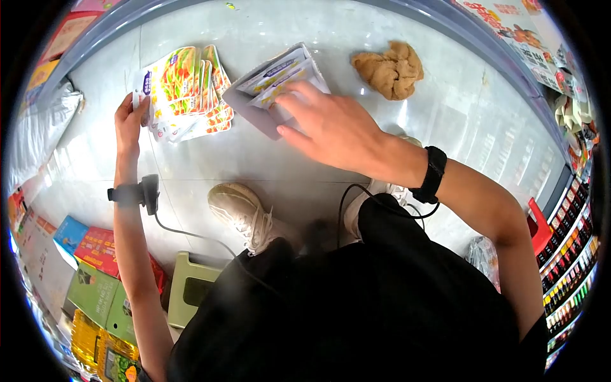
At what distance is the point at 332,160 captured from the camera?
0.710 feet

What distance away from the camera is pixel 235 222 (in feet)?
1.34

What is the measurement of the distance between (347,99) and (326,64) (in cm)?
14.3

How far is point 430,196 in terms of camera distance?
19.3cm

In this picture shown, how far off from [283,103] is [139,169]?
0.47 meters

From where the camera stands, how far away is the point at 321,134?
20.0 centimetres

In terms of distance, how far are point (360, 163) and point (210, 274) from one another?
1.897ft

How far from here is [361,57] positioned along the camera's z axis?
0.849 ft

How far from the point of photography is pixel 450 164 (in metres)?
0.18

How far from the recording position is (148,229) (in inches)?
20.51

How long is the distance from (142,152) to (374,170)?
0.52 metres

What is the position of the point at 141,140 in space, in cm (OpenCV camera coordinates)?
(-40.7, -12.5, 33.5)

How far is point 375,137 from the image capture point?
202mm

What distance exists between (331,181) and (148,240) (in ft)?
2.31

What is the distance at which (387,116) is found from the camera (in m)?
0.35

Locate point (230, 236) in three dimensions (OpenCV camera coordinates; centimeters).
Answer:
(-23.1, 13.3, 54.3)

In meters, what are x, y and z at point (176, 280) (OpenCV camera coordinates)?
(-0.446, 0.302, 0.507)

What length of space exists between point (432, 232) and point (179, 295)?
2.987ft
